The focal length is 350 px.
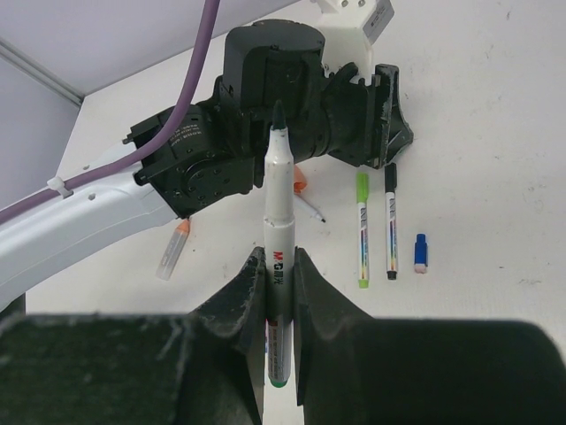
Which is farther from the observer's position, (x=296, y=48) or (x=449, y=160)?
(x=449, y=160)

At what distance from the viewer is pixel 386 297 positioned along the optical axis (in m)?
0.359

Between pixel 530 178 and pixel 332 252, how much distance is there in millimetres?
216

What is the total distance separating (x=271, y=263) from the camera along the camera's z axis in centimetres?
11.5

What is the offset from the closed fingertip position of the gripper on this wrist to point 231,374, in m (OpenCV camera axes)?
(-0.007, 0.007, -0.096)

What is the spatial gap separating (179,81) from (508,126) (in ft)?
2.011

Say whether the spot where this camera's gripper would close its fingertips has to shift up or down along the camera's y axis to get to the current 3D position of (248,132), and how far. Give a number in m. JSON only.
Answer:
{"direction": "up", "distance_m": 0.079}

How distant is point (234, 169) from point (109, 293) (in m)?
0.424

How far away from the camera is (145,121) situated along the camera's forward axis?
0.278m

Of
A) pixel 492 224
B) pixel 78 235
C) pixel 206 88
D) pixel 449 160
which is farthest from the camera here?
pixel 206 88

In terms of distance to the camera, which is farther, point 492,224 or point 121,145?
point 492,224

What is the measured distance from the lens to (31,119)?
0.856 metres

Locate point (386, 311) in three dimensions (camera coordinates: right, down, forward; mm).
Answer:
(106, 99, 354)

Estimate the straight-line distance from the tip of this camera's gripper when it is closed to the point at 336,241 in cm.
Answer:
27.0

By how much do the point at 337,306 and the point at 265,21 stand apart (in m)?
0.231

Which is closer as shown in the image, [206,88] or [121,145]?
[121,145]

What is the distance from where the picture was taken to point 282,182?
97 millimetres

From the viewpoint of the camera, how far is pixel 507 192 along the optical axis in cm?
34.4

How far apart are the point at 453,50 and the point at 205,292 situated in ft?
1.497

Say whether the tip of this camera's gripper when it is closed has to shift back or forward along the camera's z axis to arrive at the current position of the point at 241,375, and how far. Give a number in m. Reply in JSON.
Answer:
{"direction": "back", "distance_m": 0.091}

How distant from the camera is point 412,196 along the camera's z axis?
388 mm

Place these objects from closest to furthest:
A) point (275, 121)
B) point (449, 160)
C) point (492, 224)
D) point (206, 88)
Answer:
1. point (275, 121)
2. point (492, 224)
3. point (449, 160)
4. point (206, 88)

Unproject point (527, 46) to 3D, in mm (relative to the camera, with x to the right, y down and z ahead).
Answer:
(280, -194, 392)

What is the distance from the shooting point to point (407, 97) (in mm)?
441

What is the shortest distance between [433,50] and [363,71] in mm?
210

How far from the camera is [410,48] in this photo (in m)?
0.469

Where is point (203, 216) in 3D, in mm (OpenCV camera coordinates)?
(-124, 2, 531)
